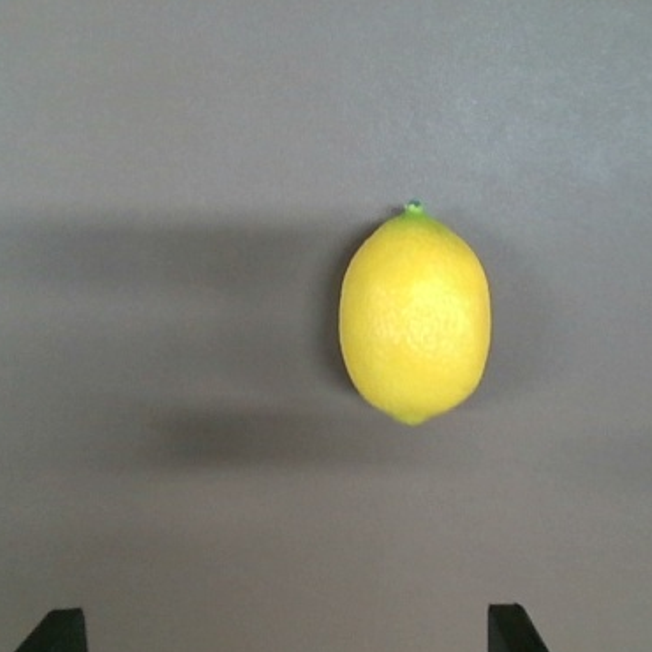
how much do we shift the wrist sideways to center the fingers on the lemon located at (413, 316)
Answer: Right: 4.2 cm.
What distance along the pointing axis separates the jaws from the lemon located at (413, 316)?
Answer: Approx. 10.5 cm.
